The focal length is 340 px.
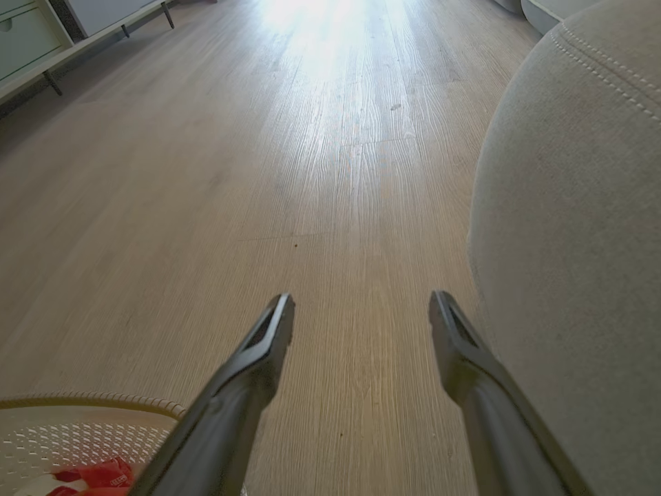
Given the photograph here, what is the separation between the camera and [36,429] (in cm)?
29.6

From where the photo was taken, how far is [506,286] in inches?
9.95

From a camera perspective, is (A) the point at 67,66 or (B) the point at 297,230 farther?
(A) the point at 67,66

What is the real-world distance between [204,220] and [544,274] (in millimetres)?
638

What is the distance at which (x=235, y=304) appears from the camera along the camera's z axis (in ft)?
1.754

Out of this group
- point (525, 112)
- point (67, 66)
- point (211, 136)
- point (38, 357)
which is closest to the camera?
point (525, 112)

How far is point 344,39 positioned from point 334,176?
3.220ft

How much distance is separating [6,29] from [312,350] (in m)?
1.540

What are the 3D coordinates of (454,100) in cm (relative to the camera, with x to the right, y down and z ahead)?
(32.3, -38.5, 86.5)

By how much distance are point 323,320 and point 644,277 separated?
0.393 m

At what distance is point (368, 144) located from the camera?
31.03 inches

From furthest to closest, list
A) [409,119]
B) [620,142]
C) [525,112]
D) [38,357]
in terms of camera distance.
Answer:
[409,119], [38,357], [525,112], [620,142]

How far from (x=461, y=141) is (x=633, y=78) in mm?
620

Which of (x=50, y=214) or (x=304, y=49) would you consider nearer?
(x=50, y=214)

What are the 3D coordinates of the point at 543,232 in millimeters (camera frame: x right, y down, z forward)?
(128, -9, 195)

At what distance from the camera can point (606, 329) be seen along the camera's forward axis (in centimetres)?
14.4

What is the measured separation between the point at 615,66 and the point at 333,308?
1.328 ft

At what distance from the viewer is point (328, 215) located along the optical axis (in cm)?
63.8

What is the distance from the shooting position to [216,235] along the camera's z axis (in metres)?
0.660

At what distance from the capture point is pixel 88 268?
67.2cm

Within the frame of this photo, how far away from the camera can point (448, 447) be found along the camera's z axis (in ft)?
1.138

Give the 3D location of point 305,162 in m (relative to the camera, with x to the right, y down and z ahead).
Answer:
(-0.056, -0.195, 0.786)
